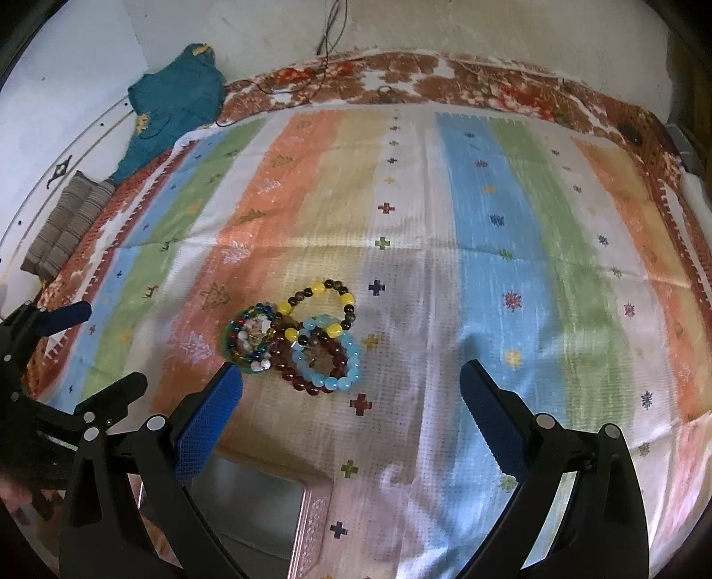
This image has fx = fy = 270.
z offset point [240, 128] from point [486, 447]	370 mm
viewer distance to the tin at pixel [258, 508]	125 mm
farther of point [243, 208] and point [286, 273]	point [243, 208]
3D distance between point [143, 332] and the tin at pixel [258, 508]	283 mm
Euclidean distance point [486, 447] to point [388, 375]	109 mm
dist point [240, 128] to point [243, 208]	352 mm
